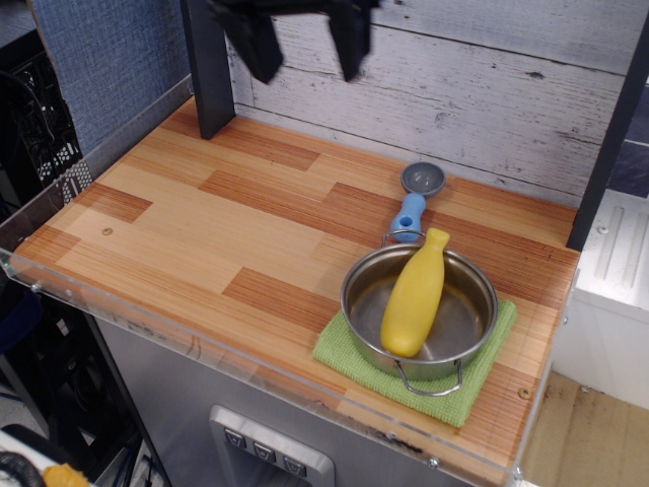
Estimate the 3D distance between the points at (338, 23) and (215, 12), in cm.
7.9
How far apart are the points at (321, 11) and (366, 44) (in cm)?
3.5
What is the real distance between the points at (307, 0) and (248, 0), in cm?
3.6
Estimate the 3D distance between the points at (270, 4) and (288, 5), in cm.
1.1
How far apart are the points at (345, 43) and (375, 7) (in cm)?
2.4
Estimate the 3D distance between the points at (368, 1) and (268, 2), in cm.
5.7
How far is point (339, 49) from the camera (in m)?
0.328
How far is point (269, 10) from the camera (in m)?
0.335
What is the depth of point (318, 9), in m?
0.324
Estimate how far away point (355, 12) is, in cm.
31.3
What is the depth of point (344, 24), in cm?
31.4
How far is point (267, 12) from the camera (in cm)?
33.7
